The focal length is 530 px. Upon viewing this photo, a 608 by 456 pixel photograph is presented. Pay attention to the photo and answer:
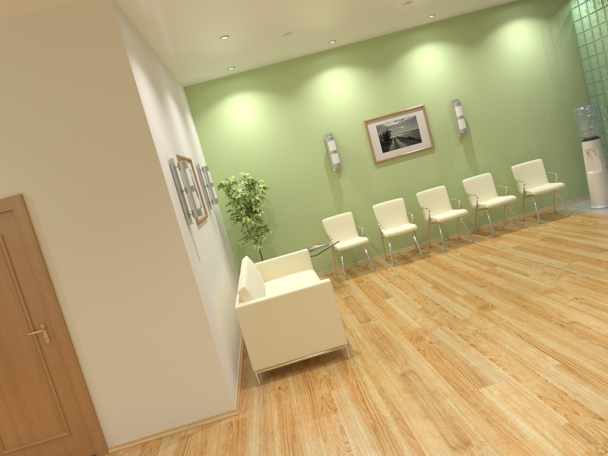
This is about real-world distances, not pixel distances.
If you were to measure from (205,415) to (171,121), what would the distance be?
2.89 metres

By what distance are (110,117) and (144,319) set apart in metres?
1.55

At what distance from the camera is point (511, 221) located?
851 cm

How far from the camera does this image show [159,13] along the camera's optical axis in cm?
453

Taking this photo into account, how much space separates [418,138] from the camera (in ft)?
27.2

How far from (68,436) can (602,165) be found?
7548 mm

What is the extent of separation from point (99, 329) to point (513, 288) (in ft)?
12.9

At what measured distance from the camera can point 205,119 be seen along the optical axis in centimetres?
797

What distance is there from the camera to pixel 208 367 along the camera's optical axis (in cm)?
417

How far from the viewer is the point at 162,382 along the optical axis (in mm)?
4145

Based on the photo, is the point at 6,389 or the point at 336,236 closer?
the point at 6,389

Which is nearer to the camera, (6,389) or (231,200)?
(6,389)

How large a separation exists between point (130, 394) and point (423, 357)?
236cm

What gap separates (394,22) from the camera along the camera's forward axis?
7439mm

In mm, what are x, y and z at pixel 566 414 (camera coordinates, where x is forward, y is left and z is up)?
(3046, -1520, -1077)

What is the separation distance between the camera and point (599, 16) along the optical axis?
7.71 meters

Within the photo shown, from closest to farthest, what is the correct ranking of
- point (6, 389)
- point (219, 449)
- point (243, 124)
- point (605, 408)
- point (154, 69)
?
point (605, 408) < point (219, 449) < point (6, 389) < point (154, 69) < point (243, 124)

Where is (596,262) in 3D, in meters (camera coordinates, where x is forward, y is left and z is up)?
(5.49, -3.05, -0.36)

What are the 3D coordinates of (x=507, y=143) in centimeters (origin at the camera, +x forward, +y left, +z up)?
(844, -327, 136)

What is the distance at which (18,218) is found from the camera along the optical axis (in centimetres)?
391

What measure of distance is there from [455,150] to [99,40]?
597cm

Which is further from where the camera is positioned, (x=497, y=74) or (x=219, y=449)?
(x=497, y=74)

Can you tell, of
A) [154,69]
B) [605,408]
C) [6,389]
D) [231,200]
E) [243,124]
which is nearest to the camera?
[605,408]
